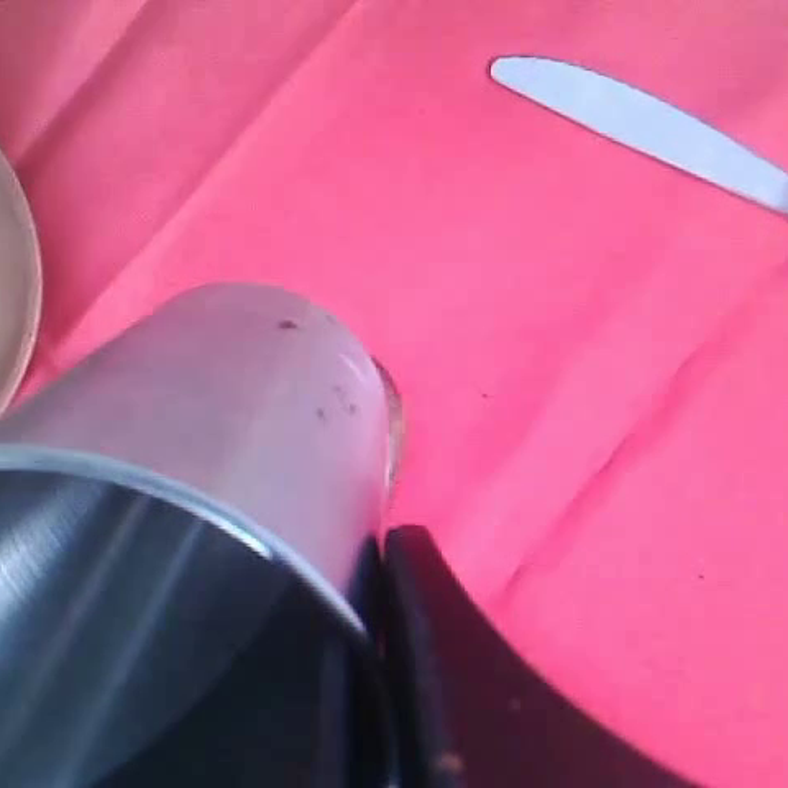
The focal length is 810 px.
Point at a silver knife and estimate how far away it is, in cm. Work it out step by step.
Pixel: (660, 138)
Endpoints: (685, 172), (706, 124)
Size in the image = √((706 − 685)² + (172 − 124)²) = 52 px
True size ≈ 1.6 cm
Distance = focal length × true size ÷ size in the image = 810 × 1.6 ÷ 52 = 24.9 cm
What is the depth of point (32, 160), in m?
0.268
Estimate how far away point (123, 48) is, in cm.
26.7
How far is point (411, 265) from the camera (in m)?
0.260
